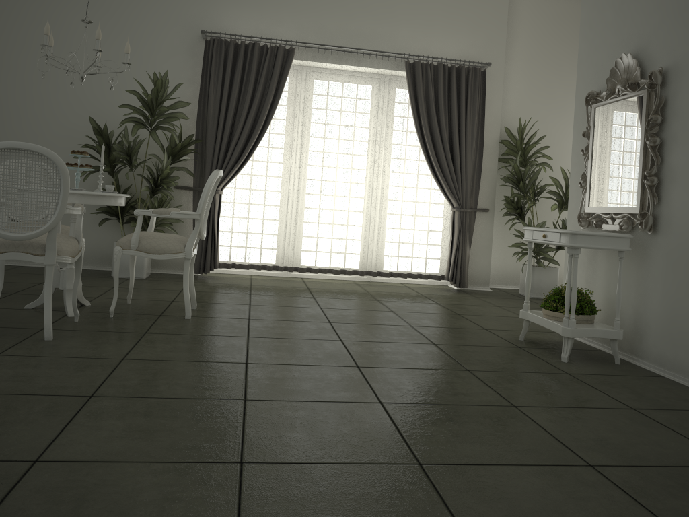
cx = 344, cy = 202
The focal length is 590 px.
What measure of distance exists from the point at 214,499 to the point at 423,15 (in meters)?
6.28

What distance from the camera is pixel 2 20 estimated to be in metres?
6.30

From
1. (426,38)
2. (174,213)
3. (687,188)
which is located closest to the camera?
(687,188)

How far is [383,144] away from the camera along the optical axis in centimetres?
684

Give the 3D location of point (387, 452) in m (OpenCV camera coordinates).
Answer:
(0.15, 0.86, 2.05)

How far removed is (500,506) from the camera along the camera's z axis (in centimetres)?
172

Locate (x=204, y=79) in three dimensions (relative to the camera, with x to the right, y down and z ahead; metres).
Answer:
(-1.53, -1.34, 6.46)

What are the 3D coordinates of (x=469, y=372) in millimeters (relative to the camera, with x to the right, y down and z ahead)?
(677, 919, 3207)

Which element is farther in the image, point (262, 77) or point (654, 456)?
point (262, 77)

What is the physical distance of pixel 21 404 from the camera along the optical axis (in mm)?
2261

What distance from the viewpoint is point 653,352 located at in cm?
358

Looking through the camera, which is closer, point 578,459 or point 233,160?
point 578,459

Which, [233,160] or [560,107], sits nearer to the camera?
[233,160]

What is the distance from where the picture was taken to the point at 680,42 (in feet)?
11.6

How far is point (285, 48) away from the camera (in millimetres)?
6596

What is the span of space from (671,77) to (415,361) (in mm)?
2304

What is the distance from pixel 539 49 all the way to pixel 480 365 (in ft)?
17.4

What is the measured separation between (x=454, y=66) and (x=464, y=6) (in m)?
0.86

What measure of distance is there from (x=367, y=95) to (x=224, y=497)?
18.4 feet

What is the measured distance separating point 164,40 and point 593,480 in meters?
6.03

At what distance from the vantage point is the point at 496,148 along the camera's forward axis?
712 centimetres

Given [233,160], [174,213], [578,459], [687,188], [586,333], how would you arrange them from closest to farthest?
[578,459] → [687,188] → [586,333] → [174,213] → [233,160]

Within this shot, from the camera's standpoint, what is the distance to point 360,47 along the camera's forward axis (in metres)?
6.88
